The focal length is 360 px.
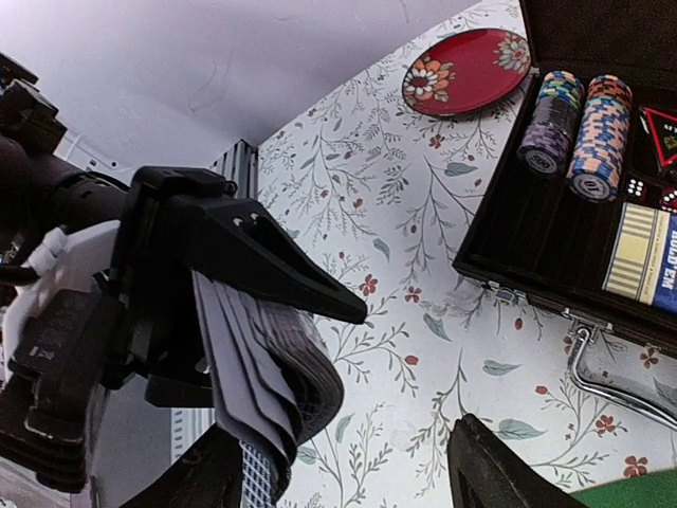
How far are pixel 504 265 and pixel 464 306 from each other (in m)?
0.053

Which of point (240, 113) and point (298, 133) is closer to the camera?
point (298, 133)

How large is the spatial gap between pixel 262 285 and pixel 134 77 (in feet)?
1.915

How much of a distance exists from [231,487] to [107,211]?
12.1 cm

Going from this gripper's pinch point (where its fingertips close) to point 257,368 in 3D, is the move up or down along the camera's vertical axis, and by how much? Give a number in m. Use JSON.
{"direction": "up", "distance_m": 0.019}

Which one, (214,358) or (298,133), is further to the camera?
(298,133)

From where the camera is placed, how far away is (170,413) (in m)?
0.402

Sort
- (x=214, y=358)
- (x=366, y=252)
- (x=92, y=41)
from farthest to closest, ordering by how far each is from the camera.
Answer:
(x=92, y=41)
(x=366, y=252)
(x=214, y=358)

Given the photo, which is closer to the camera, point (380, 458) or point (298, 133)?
point (380, 458)

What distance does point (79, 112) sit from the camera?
520 millimetres

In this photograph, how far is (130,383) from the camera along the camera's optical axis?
0.499 meters

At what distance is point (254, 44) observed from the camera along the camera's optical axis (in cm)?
50.3

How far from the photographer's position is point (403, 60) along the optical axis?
0.456 meters

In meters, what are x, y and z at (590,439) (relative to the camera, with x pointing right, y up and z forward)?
(0.152, -0.114, 0.162)

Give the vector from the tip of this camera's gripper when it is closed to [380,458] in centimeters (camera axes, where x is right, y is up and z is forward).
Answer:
(2.8, -10.1, 14.3)

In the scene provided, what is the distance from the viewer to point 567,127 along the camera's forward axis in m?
0.223

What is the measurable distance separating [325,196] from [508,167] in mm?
216

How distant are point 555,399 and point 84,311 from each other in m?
0.244

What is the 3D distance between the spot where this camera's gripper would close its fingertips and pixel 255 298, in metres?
0.059

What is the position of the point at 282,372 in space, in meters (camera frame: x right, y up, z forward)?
(-0.017, -0.036, 0.105)

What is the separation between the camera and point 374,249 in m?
0.333

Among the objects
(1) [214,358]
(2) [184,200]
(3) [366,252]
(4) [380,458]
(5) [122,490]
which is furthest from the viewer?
(5) [122,490]

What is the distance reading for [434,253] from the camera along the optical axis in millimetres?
293

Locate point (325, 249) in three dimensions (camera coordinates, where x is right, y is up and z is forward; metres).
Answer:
(-0.015, 0.003, 0.371)

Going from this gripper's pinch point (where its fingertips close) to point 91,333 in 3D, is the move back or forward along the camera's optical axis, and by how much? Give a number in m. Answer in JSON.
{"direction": "back", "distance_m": 0.021}

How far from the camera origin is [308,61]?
541 mm

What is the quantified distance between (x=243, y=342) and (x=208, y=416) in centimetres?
32.3
